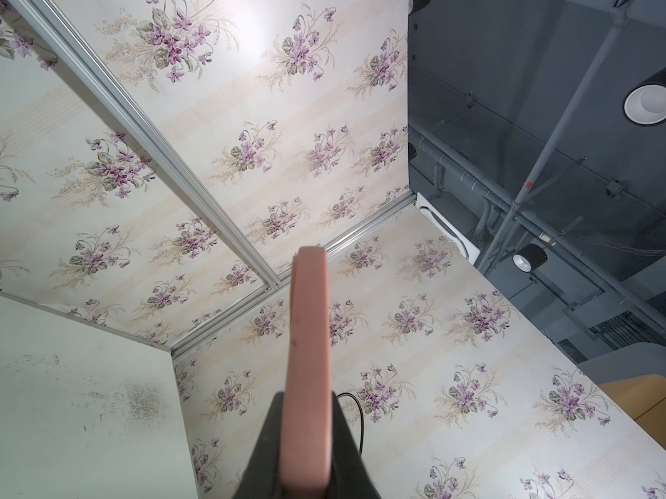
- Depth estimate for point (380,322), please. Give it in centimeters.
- 87.0cm
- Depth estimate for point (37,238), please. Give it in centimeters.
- 46.0cm
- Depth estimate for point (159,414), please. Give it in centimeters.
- 66.1cm
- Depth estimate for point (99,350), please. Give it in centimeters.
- 58.7cm
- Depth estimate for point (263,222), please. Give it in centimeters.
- 76.6cm
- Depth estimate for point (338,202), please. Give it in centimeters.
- 87.6cm
